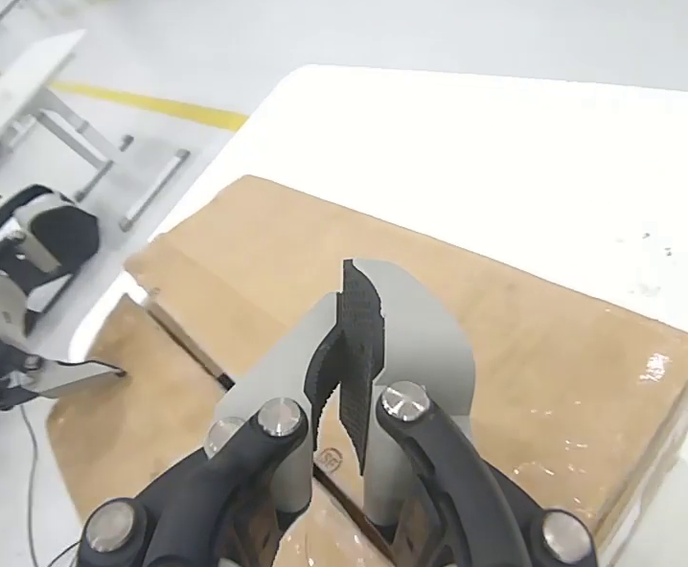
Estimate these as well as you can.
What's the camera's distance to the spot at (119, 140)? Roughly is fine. Roughly 266 centimetres.
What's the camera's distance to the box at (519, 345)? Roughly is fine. Roughly 18 centimetres.
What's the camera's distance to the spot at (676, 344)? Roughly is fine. Roughly 15 centimetres.
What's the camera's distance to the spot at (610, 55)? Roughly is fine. Roughly 127 centimetres.
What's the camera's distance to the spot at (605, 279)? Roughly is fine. Roughly 34 centimetres.
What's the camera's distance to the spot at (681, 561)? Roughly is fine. Roughly 24 centimetres.
